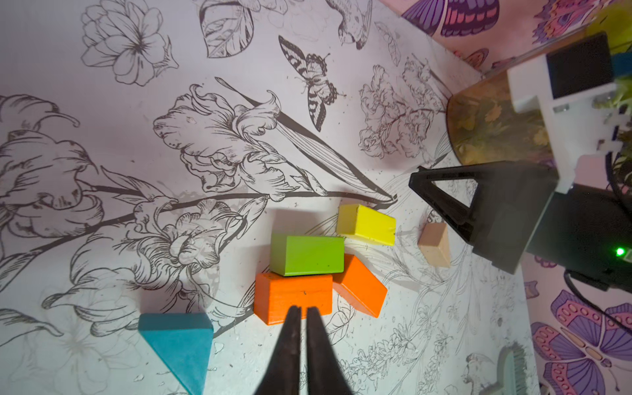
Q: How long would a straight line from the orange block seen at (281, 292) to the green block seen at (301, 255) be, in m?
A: ~0.030m
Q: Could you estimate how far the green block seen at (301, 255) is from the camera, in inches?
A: ~7.1in
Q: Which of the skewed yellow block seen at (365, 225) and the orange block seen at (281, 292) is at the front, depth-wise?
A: the orange block
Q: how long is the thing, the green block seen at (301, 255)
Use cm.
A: ~6.6cm
